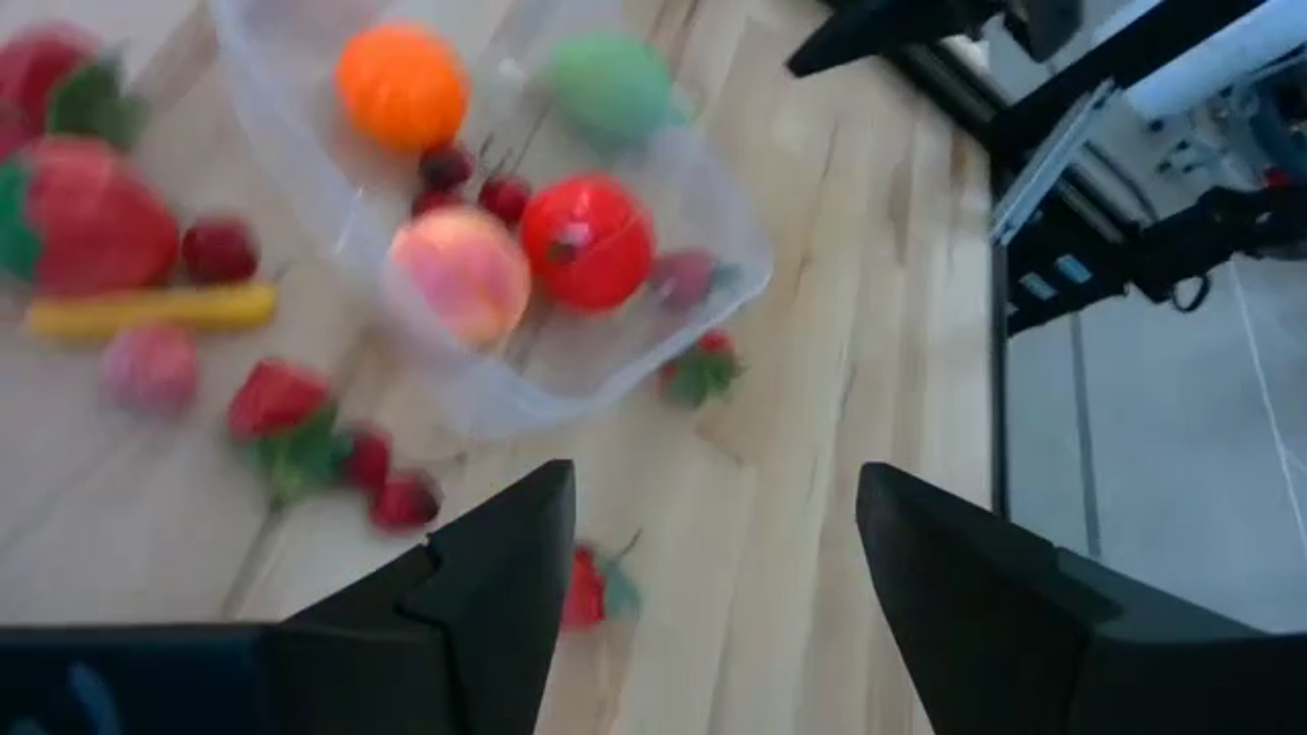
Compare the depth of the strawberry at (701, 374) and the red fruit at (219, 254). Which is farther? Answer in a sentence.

Comparing how far the strawberry at (701, 374) and the red fruit at (219, 254) are from the camera, the farther is the strawberry.

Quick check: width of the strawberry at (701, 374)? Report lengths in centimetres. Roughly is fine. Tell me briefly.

The breadth of the strawberry at (701, 374) is about 3 cm.

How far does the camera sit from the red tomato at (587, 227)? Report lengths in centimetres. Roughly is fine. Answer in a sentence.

In this image, the depth of the red tomato at (587, 227) is roughly 27 cm.

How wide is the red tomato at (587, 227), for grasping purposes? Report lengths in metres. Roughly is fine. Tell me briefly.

Width-wise, the red tomato at (587, 227) comes in at 0.05 m.

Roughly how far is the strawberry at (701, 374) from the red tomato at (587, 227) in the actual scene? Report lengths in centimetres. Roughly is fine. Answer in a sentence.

From the strawberry at (701, 374) to the red tomato at (587, 227) it is 9 cm.

